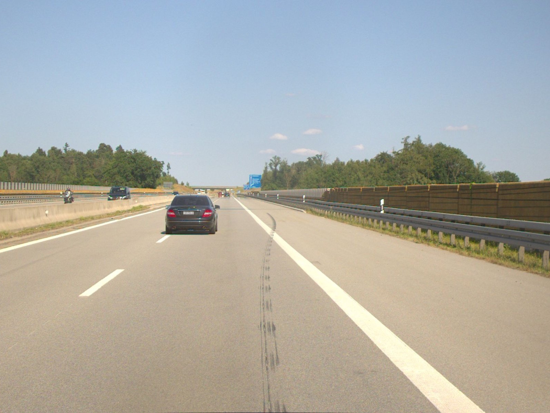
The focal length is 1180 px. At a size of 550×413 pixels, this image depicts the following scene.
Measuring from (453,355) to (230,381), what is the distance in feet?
8.89

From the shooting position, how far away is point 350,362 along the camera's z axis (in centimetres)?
1066

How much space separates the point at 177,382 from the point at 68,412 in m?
1.45

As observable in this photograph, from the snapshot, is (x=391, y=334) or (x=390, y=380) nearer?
(x=390, y=380)

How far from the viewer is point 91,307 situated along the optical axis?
1514 centimetres

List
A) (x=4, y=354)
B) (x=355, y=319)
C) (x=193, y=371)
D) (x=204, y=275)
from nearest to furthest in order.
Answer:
(x=193, y=371) < (x=4, y=354) < (x=355, y=319) < (x=204, y=275)

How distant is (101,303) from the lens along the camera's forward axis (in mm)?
15825

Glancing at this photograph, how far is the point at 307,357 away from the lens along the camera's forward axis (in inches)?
426

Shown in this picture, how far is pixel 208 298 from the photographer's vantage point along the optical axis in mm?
16583

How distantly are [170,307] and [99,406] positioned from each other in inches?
283

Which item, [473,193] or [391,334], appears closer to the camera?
[391,334]

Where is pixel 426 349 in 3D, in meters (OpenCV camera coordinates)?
(1.47, 1.38, 11.46)

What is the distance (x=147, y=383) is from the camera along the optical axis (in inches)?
366

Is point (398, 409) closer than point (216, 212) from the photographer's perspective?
Yes

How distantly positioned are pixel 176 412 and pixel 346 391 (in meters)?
1.54

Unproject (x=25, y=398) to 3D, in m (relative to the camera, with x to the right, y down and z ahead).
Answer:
(-1.81, 1.38, 8.51)

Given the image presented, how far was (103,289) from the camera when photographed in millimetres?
17941

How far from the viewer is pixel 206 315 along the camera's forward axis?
14.4m

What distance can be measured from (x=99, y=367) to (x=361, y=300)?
22.7 ft

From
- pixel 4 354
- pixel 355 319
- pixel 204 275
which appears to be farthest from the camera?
pixel 204 275

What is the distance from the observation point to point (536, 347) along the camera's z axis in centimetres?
1169

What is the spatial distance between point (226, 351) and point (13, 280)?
9147 mm

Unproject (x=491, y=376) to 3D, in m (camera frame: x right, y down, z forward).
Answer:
(1.80, 1.41, 9.87)
